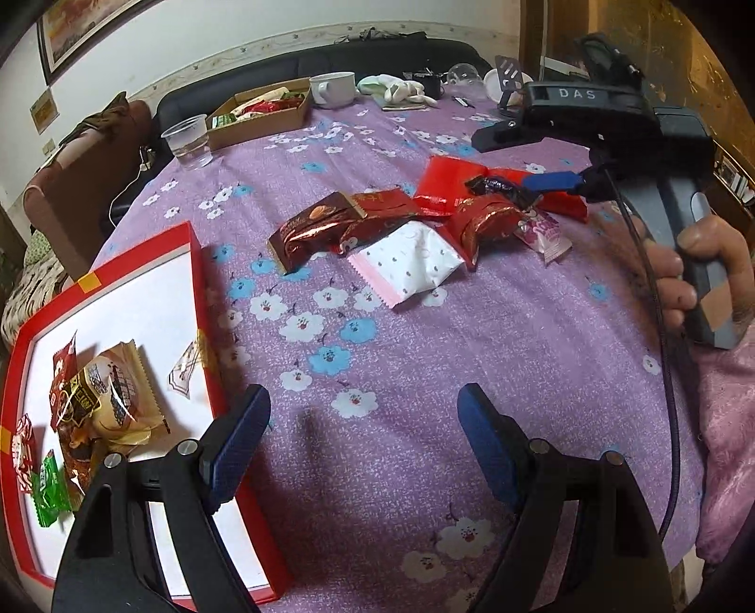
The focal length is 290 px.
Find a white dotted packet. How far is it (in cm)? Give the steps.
Location: (411, 264)
Opposite edges: (369, 284), (446, 241)
Span in pixels = √((446 − 369)² + (284 − 241)²) = 88 px
Physical span ≈ 5.6 cm
Depth = focal length × physical span / span in pixels = 290 × 5.6 / 88 = 18.5 cm
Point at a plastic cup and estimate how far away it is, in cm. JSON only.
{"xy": [189, 142], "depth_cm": 31.7}
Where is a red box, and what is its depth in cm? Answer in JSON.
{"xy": [199, 304], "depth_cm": 16.2}
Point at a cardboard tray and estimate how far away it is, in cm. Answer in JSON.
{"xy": [260, 118], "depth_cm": 36.2}
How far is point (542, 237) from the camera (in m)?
0.178
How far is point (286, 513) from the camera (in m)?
0.108
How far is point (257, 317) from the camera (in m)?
0.180
